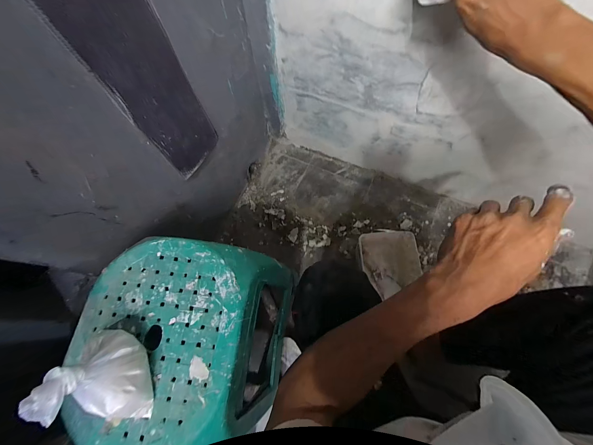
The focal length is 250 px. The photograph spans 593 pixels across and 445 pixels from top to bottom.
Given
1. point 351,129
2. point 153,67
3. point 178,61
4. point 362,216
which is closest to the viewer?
point 153,67

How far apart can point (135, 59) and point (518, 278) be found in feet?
1.884

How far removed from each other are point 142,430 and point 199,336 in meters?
0.129

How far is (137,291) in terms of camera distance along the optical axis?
15.62 inches

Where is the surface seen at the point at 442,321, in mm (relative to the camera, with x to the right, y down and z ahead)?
(151, 103, 262)

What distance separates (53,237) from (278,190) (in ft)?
2.166

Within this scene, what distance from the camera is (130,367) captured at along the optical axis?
0.318 meters

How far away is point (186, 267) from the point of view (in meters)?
0.408

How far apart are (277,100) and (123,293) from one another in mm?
704

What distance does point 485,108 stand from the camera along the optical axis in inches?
23.17

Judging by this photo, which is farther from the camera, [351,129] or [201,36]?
[351,129]

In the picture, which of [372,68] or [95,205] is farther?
[372,68]

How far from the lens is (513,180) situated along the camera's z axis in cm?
69.3

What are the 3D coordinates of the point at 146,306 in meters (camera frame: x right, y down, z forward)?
(-0.229, 0.129, 0.388)

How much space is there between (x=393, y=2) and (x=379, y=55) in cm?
11.0

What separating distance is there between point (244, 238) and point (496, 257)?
2.519 feet

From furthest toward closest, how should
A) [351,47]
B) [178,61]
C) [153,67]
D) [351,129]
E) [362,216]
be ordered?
[362,216]
[351,129]
[351,47]
[178,61]
[153,67]

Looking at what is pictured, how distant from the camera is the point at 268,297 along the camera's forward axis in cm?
81.2

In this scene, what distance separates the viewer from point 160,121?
47.4 centimetres

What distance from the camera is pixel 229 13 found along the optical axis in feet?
1.795

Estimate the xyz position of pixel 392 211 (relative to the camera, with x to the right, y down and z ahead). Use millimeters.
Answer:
(350, -39, 923)

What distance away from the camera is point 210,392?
1.130ft

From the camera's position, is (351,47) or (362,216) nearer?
(351,47)
